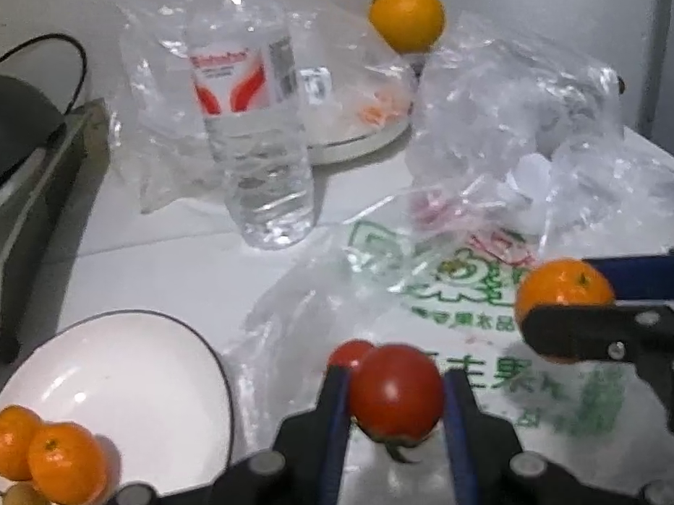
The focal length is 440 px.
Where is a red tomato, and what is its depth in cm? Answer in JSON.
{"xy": [397, 401], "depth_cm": 10.5}
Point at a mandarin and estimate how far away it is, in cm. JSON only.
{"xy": [563, 285], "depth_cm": 15.3}
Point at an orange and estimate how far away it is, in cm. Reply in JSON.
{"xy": [406, 16], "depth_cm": 46.7}
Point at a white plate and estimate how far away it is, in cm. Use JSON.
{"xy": [122, 368], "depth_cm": 22.9}
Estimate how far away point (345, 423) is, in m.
0.104
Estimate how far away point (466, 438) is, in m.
0.090
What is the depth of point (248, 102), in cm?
24.7
